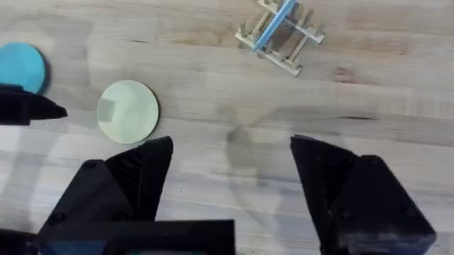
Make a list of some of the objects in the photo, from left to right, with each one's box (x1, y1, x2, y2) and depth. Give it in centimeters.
1. blue plate: [0, 42, 45, 94]; 49.1 cm
2. pale green round plate: [97, 81, 160, 144]; 47.6 cm
3. blue plate: [252, 0, 296, 51]; 37.0 cm

